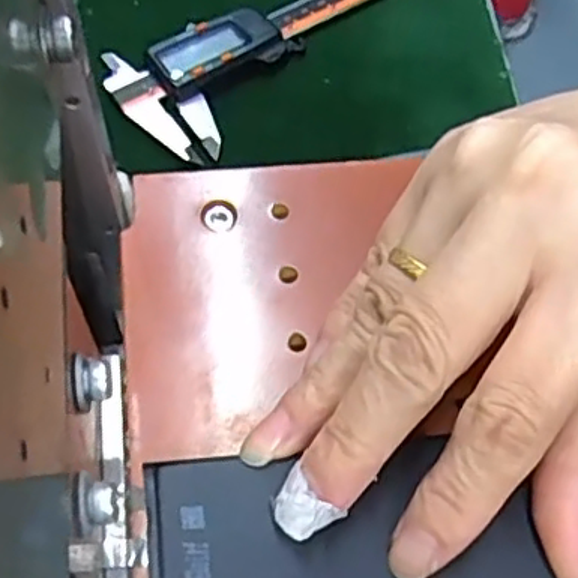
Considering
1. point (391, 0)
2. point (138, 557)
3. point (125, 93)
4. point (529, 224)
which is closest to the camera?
point (529, 224)

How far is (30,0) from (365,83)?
10.33 inches

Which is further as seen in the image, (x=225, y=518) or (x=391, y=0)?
(x=391, y=0)

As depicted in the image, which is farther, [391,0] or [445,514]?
[391,0]

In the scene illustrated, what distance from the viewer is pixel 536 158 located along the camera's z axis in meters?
0.163

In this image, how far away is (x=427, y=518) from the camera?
17.6 cm

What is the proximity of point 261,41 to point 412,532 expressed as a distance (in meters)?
0.278

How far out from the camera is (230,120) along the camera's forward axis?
1.253 ft

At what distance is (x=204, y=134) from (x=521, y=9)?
45.54 inches

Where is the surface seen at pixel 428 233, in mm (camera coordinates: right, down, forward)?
(31, -12, 184)

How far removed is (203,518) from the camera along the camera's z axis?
0.187 metres

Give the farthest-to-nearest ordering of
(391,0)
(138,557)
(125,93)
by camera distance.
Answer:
(391,0) → (125,93) → (138,557)

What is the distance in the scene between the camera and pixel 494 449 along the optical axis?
16.9 cm

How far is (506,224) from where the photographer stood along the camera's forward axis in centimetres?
16.5

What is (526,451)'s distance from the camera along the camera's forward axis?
16.7 cm

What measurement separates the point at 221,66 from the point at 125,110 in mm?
48

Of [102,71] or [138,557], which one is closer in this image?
[138,557]

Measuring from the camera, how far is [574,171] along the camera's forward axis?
16.2cm

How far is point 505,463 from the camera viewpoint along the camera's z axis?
16.9cm

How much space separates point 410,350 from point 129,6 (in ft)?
1.007

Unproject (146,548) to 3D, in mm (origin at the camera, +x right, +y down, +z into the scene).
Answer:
(-32, 59, 186)

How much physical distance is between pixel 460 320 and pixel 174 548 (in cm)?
8.1

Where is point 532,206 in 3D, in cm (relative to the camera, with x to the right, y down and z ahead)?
(4.7, -1.6, 16.3)
